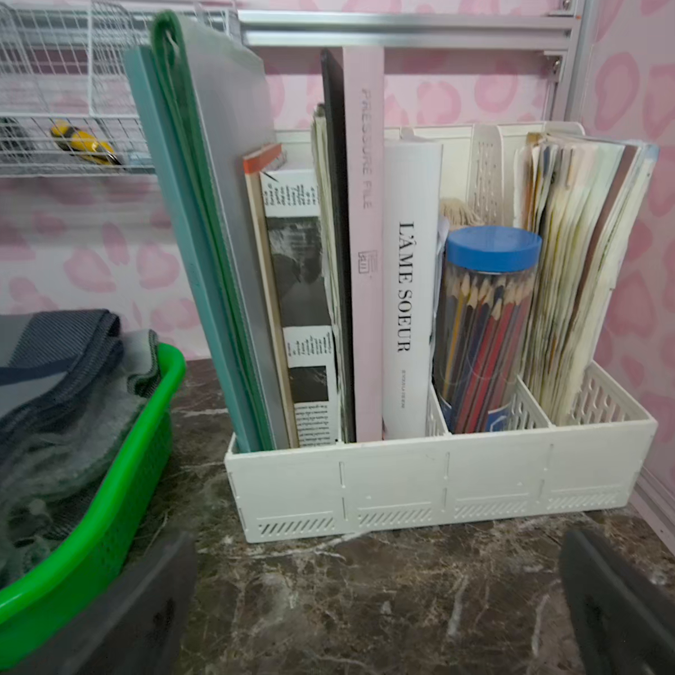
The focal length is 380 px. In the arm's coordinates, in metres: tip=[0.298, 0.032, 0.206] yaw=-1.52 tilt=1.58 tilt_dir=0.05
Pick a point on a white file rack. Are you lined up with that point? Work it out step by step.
White file rack: pixel (532, 469)
Spot straight below the gripper: below the image
Offset right in the image ~ 0.117 m
Offset up in the image ~ 0.165 m
Image right, in the arm's axes = (cos(yaw), sin(yaw)) = (cos(-1.52), sin(-1.52)) = (0.051, -0.999)
Image up, in the arm's axes = (-sin(yaw), cos(yaw)) = (0.999, 0.051)
Move = offset right * image right + offset up * image up = 0.117 * (0.051, -0.999) + 0.165 * (0.999, 0.051) = (0.171, -0.108) m
Target = tip + move = (0.298, 0.032) + (0.171, -0.108) = (0.469, -0.076) m
Distance to move = sqrt(0.171**2 + (-0.108)**2) = 0.202 m
Lined up (within 0.02 m)? 0.202 >= 0.02, so no
